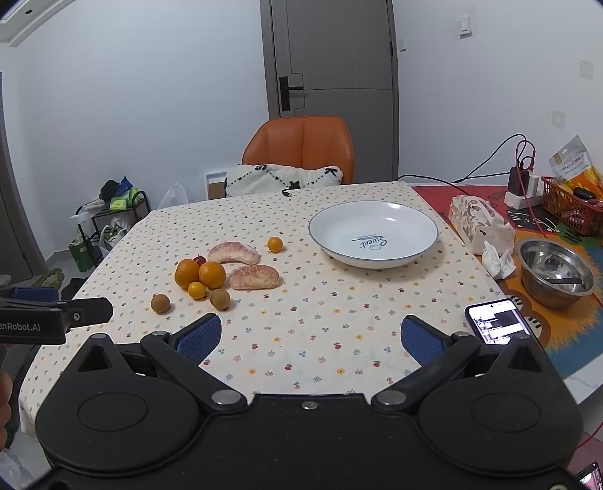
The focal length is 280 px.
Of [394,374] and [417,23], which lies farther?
[417,23]

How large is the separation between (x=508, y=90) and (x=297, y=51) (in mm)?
1341

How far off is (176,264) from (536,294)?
57.5 cm

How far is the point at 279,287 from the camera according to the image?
1.265 feet

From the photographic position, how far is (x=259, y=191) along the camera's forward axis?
105.8cm

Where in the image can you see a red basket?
(568,207)

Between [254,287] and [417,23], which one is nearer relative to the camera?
[254,287]

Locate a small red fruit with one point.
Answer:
(198, 260)

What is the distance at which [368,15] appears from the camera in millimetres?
1395

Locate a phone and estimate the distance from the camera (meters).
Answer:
[498, 320], 0.273 meters

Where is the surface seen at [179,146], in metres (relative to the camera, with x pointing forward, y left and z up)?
(1.751, 0.919, 0.724)

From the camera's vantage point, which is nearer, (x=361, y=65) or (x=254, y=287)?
(x=254, y=287)

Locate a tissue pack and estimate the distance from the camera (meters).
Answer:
[478, 222], 0.397 meters

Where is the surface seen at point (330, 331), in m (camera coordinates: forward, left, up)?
(0.309, -0.024, -0.093)

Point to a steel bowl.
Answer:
(553, 271)

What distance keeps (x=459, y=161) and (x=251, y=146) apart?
971mm

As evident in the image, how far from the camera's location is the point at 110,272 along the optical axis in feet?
1.461

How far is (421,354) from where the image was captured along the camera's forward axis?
10.6 centimetres

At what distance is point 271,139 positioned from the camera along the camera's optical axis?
1135 mm

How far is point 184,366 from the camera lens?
2.62 inches

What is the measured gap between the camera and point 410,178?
1.789m

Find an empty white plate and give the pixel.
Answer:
[327, 241]

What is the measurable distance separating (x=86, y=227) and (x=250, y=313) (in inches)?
91.51
